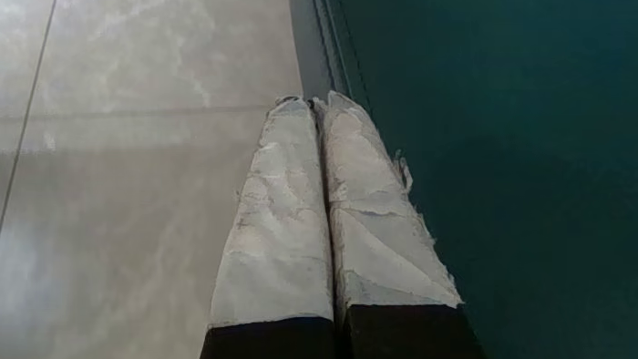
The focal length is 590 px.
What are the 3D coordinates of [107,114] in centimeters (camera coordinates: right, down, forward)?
(-34.2, -10.5, 92.4)

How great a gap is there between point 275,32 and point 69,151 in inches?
16.67

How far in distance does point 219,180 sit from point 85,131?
0.773ft

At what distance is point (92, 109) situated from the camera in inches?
36.49

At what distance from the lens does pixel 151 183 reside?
0.854 m

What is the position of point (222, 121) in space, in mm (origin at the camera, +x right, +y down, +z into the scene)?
(-154, -92, 933)

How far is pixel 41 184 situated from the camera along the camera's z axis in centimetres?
83.5

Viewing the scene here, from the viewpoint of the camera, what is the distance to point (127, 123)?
91.5cm

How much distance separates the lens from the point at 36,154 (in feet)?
2.845

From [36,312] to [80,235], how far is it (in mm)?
117

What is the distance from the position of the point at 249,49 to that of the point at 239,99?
0.121m

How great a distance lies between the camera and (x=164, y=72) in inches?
38.93

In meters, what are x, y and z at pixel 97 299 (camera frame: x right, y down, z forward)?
(-0.283, 0.154, 0.744)

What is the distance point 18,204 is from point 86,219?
4.11 inches

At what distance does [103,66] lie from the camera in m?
0.984

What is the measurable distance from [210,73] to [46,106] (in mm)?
275

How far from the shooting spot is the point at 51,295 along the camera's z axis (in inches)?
29.12

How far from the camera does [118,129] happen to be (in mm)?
906
